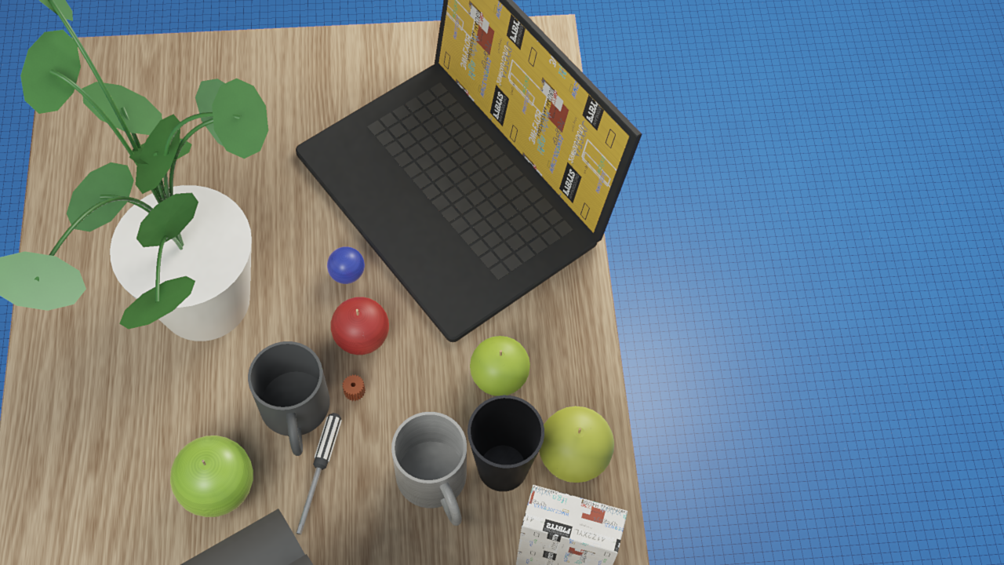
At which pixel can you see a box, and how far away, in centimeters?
[569,530], 113.1 centimeters

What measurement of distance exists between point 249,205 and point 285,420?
0.301 m

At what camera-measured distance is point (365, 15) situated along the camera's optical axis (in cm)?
247.7

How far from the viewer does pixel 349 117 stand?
150.3cm

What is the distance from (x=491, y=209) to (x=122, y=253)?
42.3 centimetres

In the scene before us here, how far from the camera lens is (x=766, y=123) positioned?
2.384 meters

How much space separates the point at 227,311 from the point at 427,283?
0.228 metres

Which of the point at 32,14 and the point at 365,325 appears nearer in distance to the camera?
the point at 365,325

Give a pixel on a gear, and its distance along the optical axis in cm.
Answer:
(354,388), 133.4 cm

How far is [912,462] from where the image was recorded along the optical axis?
2077 mm

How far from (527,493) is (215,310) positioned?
1.258 ft

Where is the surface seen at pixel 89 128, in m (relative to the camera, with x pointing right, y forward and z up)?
(-0.505, 1.500, 0.189)

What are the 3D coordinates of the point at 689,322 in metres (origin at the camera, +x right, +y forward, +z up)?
(0.335, 2.185, -0.071)

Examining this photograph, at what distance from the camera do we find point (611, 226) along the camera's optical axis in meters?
2.270

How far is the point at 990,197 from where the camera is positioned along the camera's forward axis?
2.322m

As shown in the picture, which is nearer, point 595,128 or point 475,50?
point 595,128

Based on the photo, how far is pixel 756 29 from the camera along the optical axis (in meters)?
2.489

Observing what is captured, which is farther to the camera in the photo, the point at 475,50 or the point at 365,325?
the point at 475,50

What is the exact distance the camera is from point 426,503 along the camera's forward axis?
1.280m
